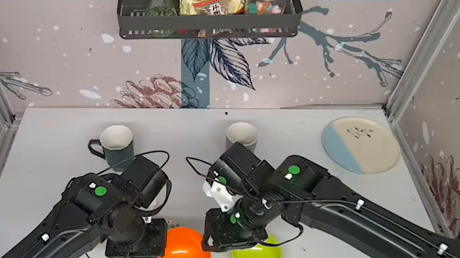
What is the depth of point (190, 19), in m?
0.874
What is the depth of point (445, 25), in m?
1.018
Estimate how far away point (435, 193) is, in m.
1.087
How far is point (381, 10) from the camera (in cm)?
105.9
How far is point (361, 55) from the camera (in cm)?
117.4
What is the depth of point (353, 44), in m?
1.132
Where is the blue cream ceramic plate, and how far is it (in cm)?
(353, 144), 115.8 cm
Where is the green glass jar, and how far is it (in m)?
(160, 6), 0.946 m
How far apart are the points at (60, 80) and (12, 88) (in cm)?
14.9
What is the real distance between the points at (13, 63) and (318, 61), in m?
0.871
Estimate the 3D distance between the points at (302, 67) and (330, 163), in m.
0.298
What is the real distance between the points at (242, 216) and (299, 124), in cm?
65.1
